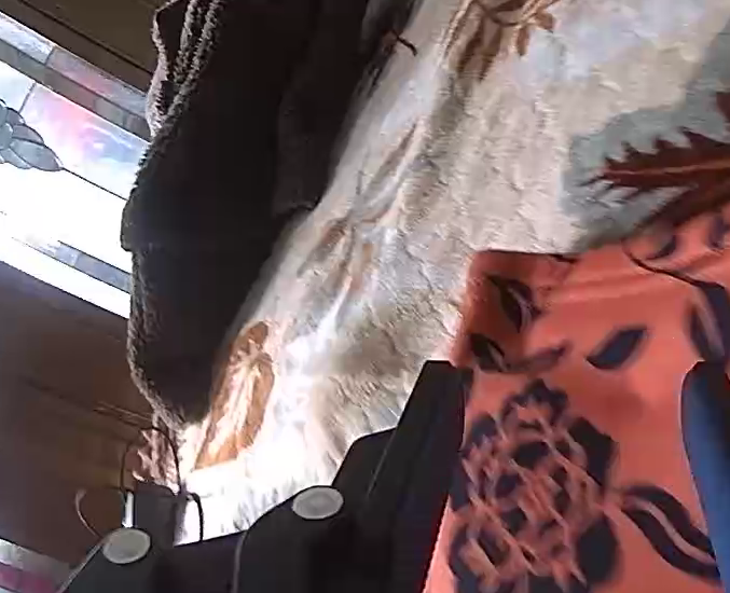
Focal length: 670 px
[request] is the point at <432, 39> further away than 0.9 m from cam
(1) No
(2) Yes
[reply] 1
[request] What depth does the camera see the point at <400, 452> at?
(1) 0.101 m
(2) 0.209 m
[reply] 1
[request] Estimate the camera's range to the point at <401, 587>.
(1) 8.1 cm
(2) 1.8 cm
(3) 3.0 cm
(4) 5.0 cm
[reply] 1
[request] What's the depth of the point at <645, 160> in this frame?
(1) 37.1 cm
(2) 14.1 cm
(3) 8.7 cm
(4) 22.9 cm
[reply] 4
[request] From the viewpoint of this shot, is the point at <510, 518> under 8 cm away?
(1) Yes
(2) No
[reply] 2
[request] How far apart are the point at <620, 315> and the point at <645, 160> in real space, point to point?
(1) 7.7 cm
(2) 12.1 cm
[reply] 1
